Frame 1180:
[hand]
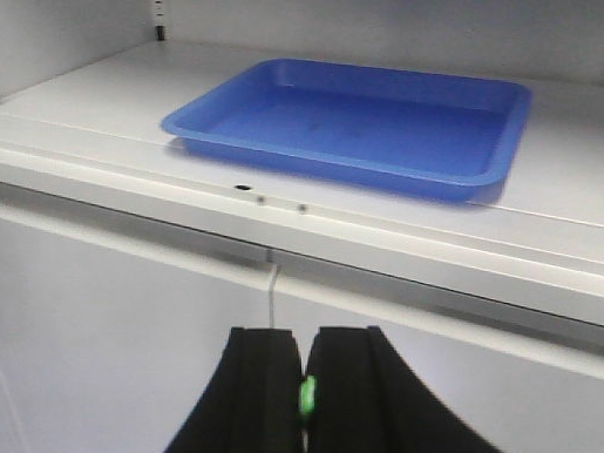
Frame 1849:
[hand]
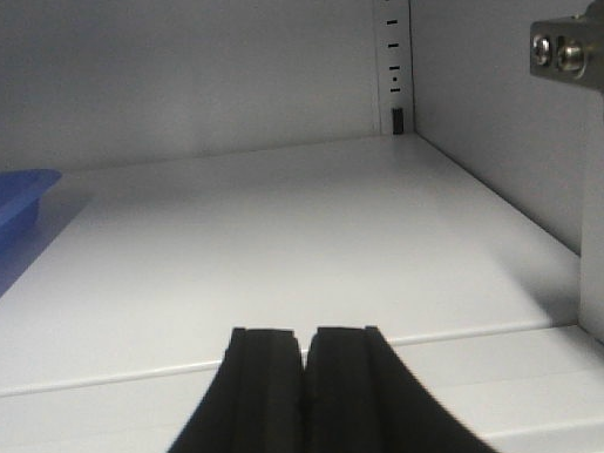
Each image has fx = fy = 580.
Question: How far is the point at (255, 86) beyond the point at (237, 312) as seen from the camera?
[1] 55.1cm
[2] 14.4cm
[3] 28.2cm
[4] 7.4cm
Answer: 3

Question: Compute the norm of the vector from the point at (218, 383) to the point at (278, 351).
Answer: 1.5cm

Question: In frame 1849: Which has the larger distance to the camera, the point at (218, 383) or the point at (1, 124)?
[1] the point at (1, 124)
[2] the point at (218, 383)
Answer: 1

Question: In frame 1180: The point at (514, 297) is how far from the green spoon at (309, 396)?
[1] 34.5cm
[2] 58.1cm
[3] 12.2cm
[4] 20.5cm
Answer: 1

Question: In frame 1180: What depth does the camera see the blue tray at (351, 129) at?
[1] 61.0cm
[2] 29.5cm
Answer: 1

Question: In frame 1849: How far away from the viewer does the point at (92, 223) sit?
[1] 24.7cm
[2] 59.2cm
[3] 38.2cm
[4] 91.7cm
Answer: 3

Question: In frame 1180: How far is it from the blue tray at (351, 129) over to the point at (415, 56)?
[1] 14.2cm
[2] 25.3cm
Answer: 2

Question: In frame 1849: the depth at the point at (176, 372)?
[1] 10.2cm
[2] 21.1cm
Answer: 2

